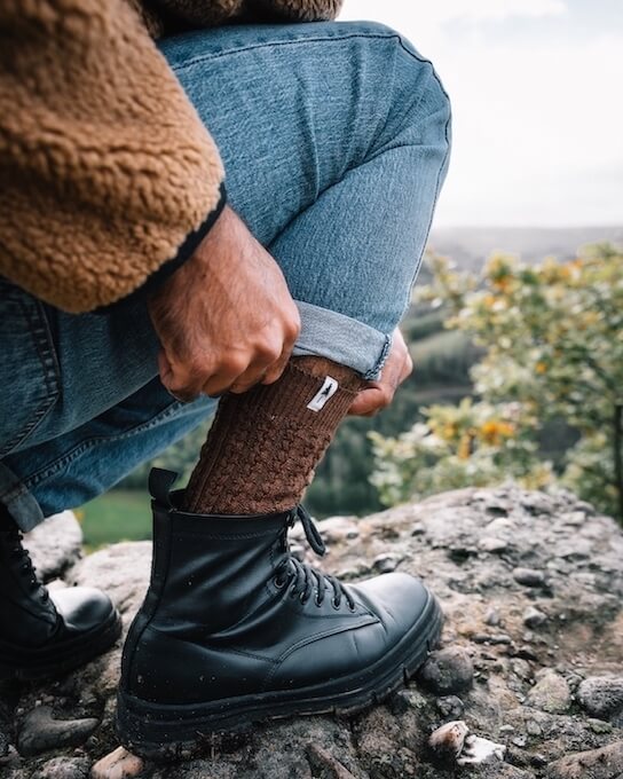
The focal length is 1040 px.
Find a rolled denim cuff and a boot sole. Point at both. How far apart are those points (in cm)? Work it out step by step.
Rolled denim cuff: at (341, 340), depth ≈ 89.5 cm
Boot sole: at (268, 707), depth ≈ 98.1 cm
Gap across the image ≈ 34.9 cm
Depth gap = 98.1 − 89.5 = 8.6 cm
Distance = √(gap across the image² + depth gap²) = √(34.9² + 8.6²) = 35.9 cm
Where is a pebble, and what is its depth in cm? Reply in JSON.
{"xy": [52, 732], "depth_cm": 99.3}
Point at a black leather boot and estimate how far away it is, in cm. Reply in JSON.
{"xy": [255, 631], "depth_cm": 97.6}
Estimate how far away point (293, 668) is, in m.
0.983
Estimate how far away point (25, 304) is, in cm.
78.8
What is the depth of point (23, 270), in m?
0.716
